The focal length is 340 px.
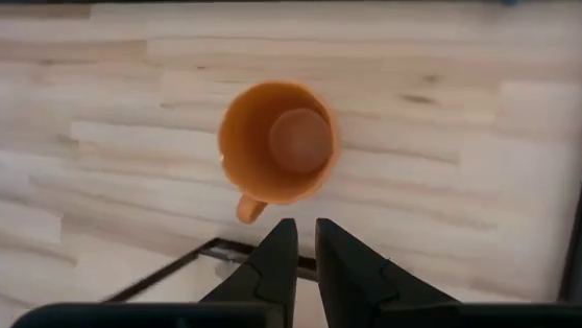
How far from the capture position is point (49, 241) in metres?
0.439

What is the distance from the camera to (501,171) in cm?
29.3

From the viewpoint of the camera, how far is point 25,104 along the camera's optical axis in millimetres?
432

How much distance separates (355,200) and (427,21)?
17.0cm

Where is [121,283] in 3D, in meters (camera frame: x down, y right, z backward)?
(0.151, -0.214, -0.410)

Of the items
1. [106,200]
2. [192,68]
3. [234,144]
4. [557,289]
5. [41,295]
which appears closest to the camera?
[234,144]

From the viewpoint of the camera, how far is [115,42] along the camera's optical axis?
38.6 cm

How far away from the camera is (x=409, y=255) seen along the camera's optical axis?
0.317m

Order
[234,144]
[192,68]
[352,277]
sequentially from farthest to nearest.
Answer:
[192,68], [234,144], [352,277]

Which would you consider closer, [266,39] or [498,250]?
[498,250]

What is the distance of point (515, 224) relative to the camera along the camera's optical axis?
0.960ft

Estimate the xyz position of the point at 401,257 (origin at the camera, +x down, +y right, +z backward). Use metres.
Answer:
(0.088, 0.103, -0.319)

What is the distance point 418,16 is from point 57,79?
0.420 m

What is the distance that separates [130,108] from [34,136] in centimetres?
16.2

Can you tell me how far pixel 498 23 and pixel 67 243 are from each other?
1.763 feet

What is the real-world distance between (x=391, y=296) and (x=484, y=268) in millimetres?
293

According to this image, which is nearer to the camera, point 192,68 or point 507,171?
point 507,171

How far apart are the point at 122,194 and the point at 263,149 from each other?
0.664 feet

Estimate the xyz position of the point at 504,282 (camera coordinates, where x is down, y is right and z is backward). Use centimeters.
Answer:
(10.4, 18.7, -29.8)

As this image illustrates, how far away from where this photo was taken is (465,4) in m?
0.290

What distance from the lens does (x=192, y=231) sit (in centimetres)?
37.7

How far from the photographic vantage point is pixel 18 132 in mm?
440

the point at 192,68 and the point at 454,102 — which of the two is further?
the point at 192,68
